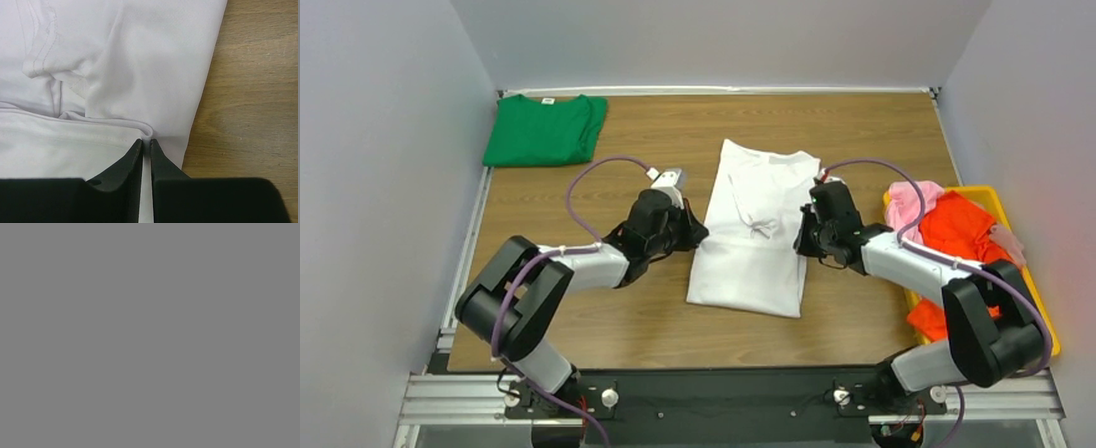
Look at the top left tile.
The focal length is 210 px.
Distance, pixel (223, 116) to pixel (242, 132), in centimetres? About 1.8cm.
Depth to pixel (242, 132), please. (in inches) The camera is 6.0in from pixel (242, 132).
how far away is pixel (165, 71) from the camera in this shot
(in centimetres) Looks like 15.1cm.
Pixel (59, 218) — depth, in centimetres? About 3.1cm.
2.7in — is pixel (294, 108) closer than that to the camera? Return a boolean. false
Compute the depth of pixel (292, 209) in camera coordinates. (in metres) I'd say 0.153m.
